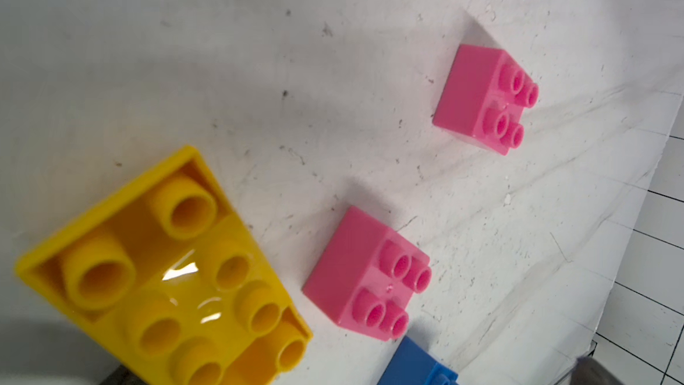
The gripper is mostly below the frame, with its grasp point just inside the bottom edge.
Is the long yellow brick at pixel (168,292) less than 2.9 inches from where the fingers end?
yes
